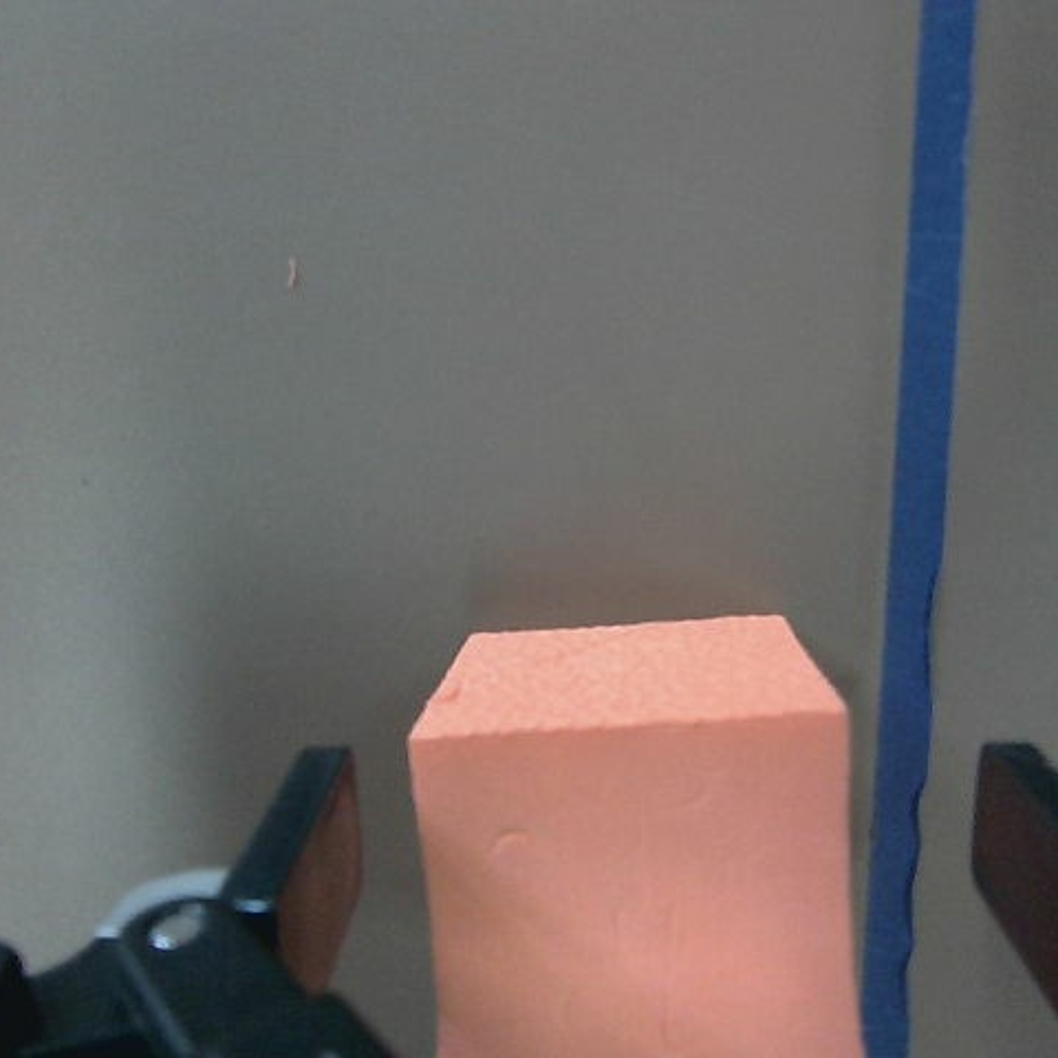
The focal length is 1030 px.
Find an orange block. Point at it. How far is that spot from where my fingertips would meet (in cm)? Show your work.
Where the fingertips would meet: at (663, 775), depth ≈ 15.9 cm
Orange block: at (631, 792), depth ≈ 13.3 cm
Forward = object depth - fingertip depth = 13.3 - 15.9 = -2.6 cm
Right of the fingertips ≈ -0.6 cm
Down from the fingertips ≈ -0.4 cm
Straight-line distance = √(forward² + right² + down²) = √((-2.6)² + (-0.6)² + (-0.4)²) = 2.7 cm
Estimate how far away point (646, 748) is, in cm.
13.3
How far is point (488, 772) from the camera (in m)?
0.133
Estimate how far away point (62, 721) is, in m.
0.199
